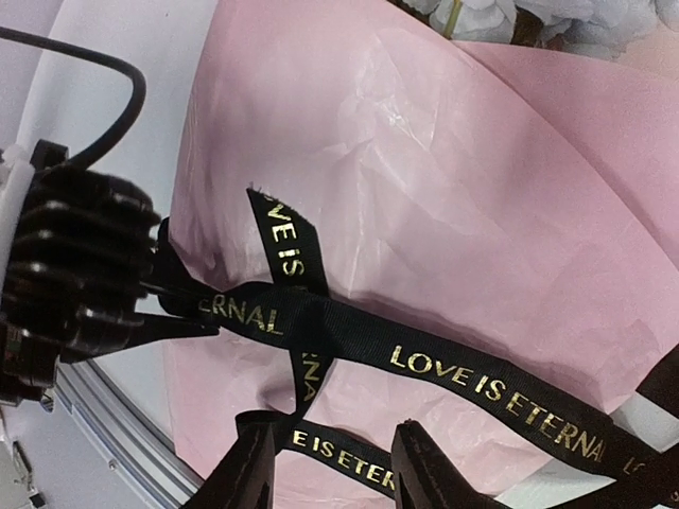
### What's the distance from my viewpoint to the flowers at (594, 16) (millimeters)?
Roughly 85 millimetres.

### What's the range from the camera to the spot at (210, 400) (millimeters)?
About 187 millimetres.

### Given 200 millimetres, is the spot at (509, 83) nearer the camera than that?
yes

### Find which of the spot at (321, 187) and the spot at (469, 176) lies farther from the camera.
That would be the spot at (321, 187).

### What's the distance to the spot at (393, 138) from the camera position (millimeters)?
Depth: 124 millimetres.

### what depth is the spot at (205, 124) at
I need it in millimeters.
Around 164 millimetres.

### I want to know how far the flowers at (594, 16) is from the spot at (210, 400). I need it in millimeters.
Best guess: 251 millimetres.

### what depth is the spot at (251, 323) at
I need it in millimeters.
The camera is 153 millimetres from the spot at (251, 323).

